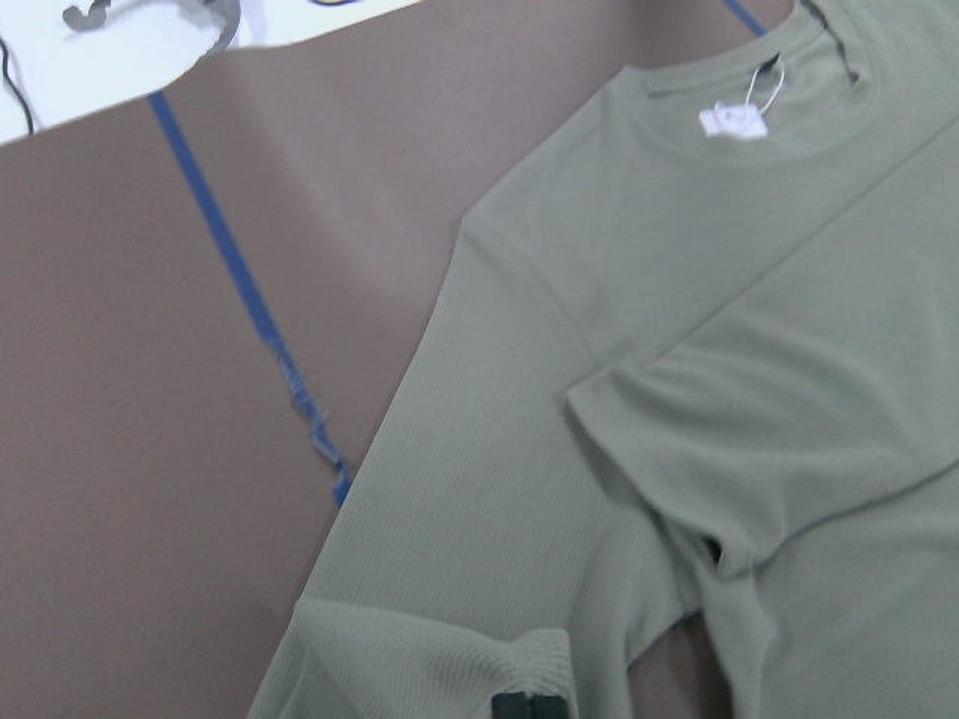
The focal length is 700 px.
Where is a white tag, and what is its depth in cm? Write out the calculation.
Pixel: (734, 120)
Edges: (700, 122), (763, 122)
Size in pixels = 763 - 700 = 63 px
Actual size ≈ 4.3 cm
Distance = focal length · actual size / size in pixels = 700 · 4.3 / 63 = 47.8 cm
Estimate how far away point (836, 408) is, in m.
0.371
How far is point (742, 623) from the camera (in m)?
0.320
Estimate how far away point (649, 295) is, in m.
0.398
